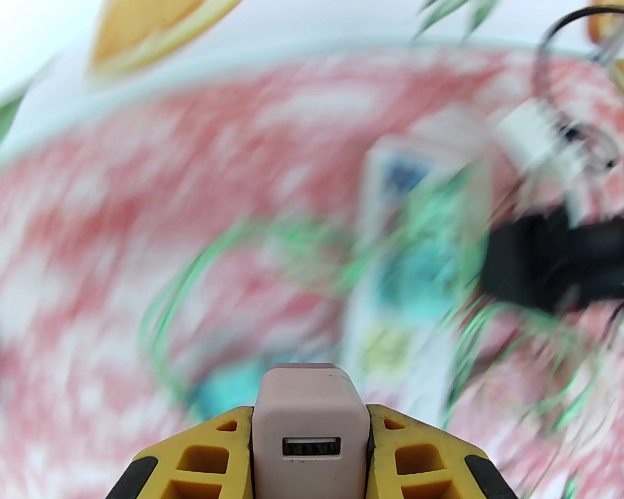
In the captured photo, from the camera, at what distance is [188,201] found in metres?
0.27

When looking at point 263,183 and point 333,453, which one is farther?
point 263,183

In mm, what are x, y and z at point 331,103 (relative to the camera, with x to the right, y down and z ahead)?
(18, -133, 305)

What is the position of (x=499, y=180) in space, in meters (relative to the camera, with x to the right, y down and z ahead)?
(0.176, -0.065, 0.295)

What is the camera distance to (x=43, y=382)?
22.5cm

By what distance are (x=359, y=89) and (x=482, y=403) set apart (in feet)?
0.99

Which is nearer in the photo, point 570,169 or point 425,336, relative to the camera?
point 570,169

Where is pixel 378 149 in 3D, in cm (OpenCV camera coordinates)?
(5.2, -7.8, 26.6)

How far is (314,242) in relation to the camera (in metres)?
0.27

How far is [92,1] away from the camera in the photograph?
7.65 inches

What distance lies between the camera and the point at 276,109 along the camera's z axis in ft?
0.98

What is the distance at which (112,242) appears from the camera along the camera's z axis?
261 millimetres

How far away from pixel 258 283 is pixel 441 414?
0.536 feet

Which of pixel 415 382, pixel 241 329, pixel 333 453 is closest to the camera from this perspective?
pixel 333 453

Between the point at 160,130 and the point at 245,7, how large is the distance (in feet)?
0.47

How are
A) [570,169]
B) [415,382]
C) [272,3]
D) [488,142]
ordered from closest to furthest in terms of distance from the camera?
[570,169]
[415,382]
[272,3]
[488,142]

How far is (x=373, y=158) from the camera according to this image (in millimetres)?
267

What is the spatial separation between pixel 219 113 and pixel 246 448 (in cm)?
29.2

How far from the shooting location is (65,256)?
25.5 centimetres

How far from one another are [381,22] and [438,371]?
356 millimetres

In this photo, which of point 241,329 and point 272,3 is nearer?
point 241,329

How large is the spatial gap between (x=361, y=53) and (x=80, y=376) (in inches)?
15.96

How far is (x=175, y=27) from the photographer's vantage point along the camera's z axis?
0.27 m
